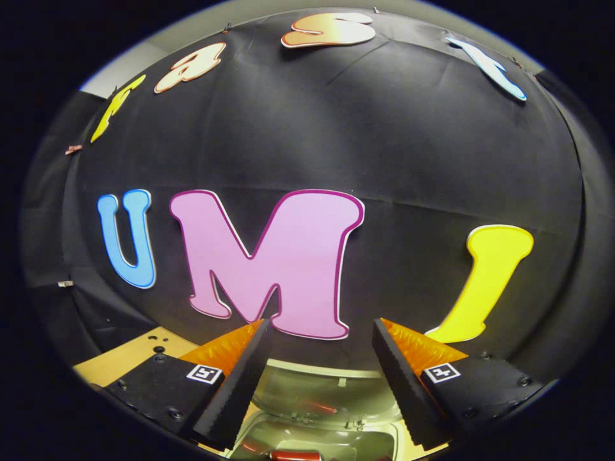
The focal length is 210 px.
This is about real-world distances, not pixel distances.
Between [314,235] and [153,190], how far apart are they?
368 millimetres

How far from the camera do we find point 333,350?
34.6 centimetres

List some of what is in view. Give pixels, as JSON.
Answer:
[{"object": "wooden desktop", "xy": [110, 362]}, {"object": "garbage bin", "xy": [321, 442]}]

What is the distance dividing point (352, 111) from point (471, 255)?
310 mm

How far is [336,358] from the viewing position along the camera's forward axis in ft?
1.16

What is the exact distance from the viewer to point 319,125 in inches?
10.23

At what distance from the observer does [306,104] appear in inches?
10.07

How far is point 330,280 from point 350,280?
30 mm

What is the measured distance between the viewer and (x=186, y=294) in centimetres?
39.0

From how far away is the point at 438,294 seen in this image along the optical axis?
271 millimetres

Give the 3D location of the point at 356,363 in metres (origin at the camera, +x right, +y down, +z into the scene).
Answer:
(0.101, 0.326, 0.346)

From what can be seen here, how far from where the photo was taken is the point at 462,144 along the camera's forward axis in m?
0.22

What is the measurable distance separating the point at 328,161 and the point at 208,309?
1.347ft

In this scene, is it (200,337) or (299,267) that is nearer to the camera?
(299,267)

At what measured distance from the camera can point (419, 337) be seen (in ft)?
0.33

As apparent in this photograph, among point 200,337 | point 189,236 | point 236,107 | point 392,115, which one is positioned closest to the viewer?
point 392,115

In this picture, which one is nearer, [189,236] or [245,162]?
[245,162]

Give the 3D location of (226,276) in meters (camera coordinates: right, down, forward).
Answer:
(-0.149, 0.093, 0.345)
